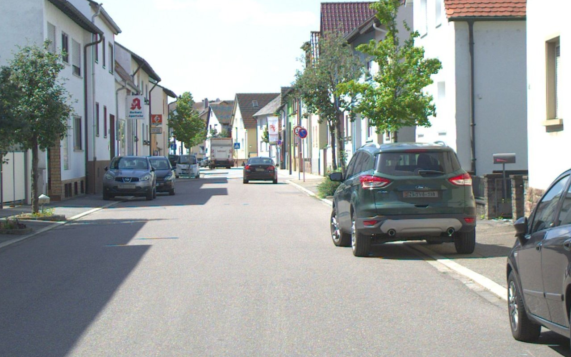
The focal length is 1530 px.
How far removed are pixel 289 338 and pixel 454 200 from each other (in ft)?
33.0

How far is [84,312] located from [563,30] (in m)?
13.5

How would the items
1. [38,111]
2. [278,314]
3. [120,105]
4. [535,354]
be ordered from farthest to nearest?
[120,105]
[38,111]
[278,314]
[535,354]

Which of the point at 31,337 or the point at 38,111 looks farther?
the point at 38,111

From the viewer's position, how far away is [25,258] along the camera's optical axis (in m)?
23.7

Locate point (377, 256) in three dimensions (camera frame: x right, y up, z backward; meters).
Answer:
(1.37, -1.15, -22.75)

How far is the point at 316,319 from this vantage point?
1438cm

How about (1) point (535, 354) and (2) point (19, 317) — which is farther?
(2) point (19, 317)

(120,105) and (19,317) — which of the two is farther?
(120,105)

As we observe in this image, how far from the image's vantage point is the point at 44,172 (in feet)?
154

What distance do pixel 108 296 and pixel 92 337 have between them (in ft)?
12.1

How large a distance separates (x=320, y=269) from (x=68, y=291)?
3.92m

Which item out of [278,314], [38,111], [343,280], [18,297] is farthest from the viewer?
[38,111]

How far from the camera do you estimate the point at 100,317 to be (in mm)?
14536

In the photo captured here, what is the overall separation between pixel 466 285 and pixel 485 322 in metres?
3.65

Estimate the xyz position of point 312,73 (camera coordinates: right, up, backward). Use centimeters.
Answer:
(96, 367, -5432)

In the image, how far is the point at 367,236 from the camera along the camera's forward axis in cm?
2316

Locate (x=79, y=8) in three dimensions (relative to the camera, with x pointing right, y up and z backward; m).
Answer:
(-6.84, 5.60, -50.62)

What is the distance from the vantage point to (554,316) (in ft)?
44.2

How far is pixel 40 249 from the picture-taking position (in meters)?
26.0

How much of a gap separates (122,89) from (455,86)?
101ft

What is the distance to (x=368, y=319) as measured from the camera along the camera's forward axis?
1440 centimetres

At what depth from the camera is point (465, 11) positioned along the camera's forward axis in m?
37.5
